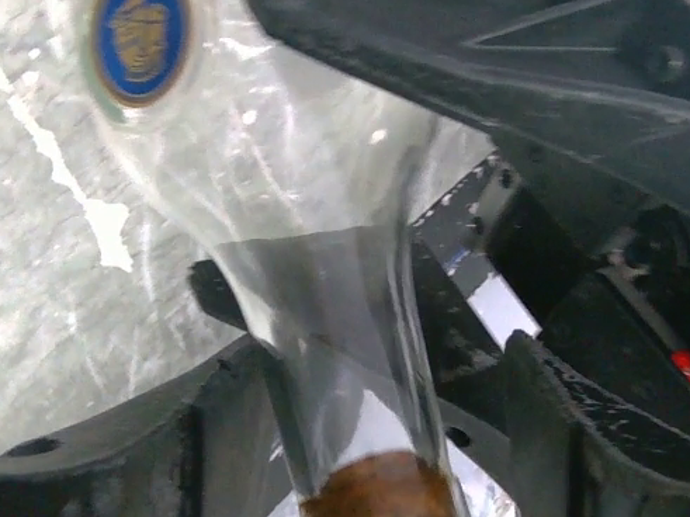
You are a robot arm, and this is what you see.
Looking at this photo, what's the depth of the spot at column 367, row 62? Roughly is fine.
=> The estimated depth of the spot at column 367, row 62 from the camera is 10 cm.
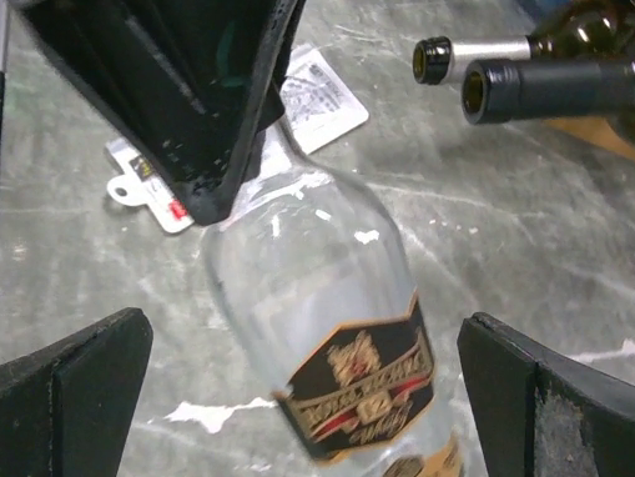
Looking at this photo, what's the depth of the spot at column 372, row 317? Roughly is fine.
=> The estimated depth of the spot at column 372, row 317 from the camera is 18 cm.
